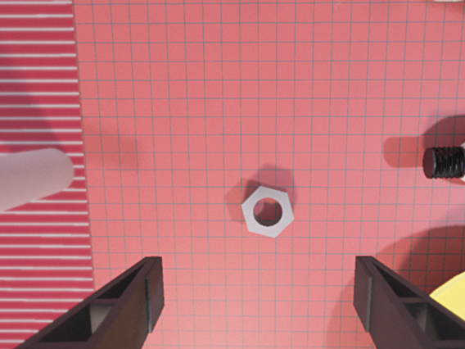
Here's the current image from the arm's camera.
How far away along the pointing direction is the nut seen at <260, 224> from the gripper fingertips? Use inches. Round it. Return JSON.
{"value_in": 4}
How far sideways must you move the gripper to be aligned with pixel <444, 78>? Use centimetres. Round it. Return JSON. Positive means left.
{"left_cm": -10}
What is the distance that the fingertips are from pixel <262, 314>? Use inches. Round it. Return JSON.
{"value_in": 6}
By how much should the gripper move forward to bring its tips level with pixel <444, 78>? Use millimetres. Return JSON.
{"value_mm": 123}
